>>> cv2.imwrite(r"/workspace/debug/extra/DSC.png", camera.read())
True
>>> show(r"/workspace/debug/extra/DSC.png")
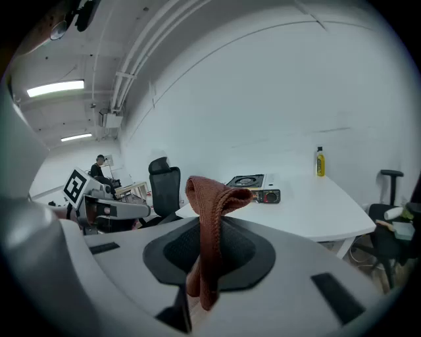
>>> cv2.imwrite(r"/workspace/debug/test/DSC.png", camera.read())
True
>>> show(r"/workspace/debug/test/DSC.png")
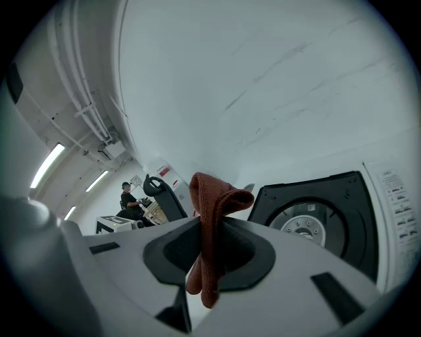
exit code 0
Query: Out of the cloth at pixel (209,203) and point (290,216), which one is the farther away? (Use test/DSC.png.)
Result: point (290,216)
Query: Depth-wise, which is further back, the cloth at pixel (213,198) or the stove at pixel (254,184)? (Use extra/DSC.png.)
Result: stove
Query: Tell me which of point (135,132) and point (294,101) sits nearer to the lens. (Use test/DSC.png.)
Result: point (294,101)
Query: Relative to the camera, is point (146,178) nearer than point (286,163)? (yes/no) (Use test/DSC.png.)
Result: No.
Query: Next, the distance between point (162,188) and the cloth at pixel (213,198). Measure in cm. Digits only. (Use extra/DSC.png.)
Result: 111.4
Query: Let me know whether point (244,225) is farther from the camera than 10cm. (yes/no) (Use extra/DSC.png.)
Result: No.
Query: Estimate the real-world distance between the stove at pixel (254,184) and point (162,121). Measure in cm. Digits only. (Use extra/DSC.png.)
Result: 159.7
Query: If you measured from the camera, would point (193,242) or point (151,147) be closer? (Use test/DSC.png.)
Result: point (193,242)
